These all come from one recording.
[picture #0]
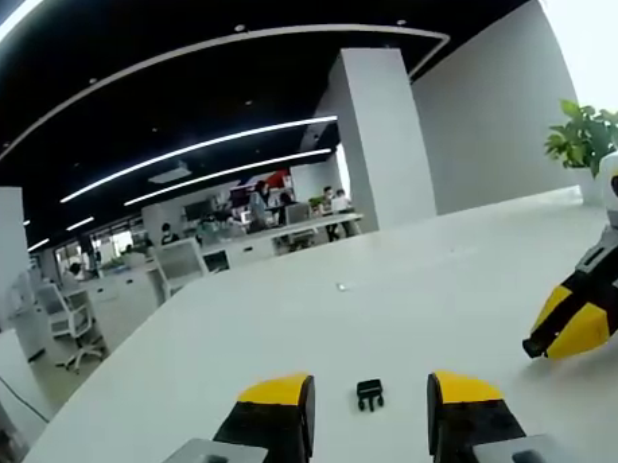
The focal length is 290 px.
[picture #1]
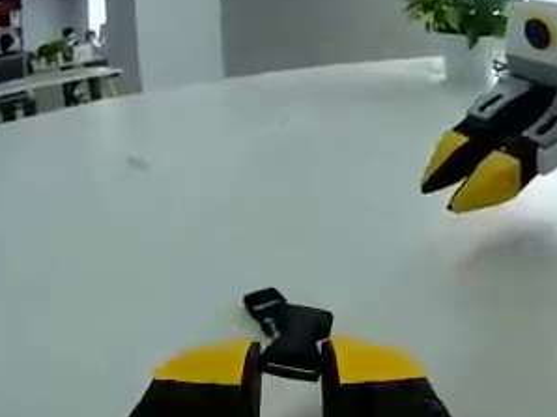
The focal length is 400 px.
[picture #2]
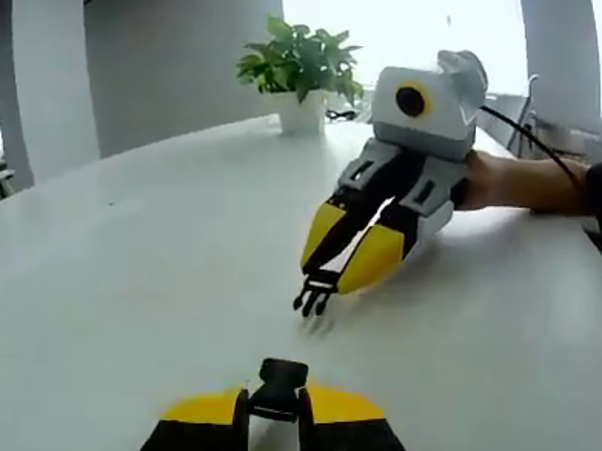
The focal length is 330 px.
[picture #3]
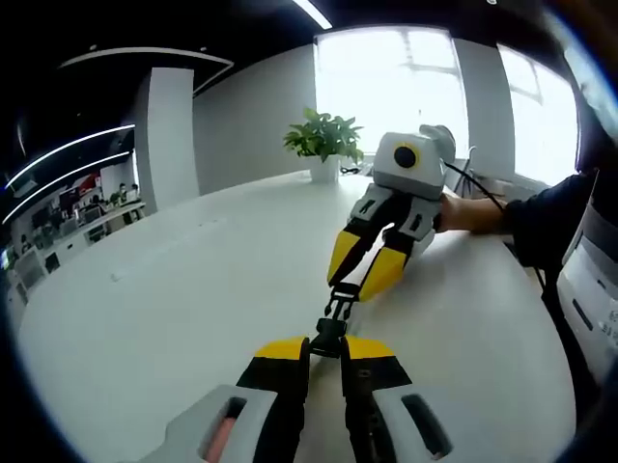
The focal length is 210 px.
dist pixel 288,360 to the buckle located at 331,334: 5 cm.
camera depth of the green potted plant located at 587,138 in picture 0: 56 cm.
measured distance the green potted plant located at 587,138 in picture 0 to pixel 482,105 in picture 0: 264 cm.
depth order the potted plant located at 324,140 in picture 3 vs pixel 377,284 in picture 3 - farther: The potted plant located at 324,140 in picture 3.
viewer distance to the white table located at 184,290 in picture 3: 19 cm.
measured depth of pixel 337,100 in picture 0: 323 cm.
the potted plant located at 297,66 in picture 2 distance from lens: 89 cm.
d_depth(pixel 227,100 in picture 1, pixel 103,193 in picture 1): 37 cm.
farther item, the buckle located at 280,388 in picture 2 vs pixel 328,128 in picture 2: Pixel 328,128 in picture 2.
